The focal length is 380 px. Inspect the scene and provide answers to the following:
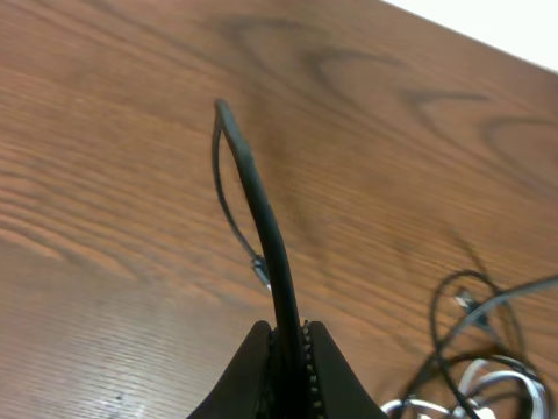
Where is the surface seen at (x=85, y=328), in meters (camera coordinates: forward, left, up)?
(0.310, 0.158, -0.097)

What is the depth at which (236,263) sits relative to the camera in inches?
13.34

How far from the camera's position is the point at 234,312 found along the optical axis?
1.090ft

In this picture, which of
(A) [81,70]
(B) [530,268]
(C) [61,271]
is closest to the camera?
(C) [61,271]

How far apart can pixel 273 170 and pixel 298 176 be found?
0.079 feet

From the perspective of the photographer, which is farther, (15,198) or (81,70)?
(81,70)

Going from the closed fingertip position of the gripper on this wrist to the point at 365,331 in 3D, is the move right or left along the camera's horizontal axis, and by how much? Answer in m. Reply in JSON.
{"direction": "right", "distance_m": 0.079}

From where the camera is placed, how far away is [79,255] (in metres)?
0.32

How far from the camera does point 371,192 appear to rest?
371mm

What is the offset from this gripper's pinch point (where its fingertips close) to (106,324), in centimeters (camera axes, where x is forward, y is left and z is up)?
(21.8, 14.4, -6.1)

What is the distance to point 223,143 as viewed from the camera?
1.155ft

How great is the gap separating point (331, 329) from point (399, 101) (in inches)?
9.48

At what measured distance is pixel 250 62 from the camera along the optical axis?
0.37 meters

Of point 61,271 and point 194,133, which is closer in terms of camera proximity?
point 61,271

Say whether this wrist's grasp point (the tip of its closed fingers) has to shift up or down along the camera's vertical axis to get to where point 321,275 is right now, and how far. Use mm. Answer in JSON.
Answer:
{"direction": "down", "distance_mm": 27}

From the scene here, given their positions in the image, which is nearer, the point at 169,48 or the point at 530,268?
the point at 169,48

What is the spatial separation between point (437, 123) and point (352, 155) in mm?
105

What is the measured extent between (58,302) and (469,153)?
41.6cm

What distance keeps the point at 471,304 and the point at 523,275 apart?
71mm

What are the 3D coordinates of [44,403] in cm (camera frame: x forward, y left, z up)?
(29.8, 18.3, -15.2)

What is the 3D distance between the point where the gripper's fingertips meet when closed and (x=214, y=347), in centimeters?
25.1

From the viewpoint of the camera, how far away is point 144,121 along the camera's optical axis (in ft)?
1.13

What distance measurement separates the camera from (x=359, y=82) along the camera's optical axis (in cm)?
38.7

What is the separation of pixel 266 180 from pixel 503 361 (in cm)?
29.3

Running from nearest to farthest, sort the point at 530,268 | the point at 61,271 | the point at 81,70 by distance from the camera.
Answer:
the point at 61,271
the point at 81,70
the point at 530,268

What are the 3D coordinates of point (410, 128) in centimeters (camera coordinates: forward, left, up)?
(39.0, -13.8, 8.4)

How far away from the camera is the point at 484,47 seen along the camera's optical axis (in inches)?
16.61
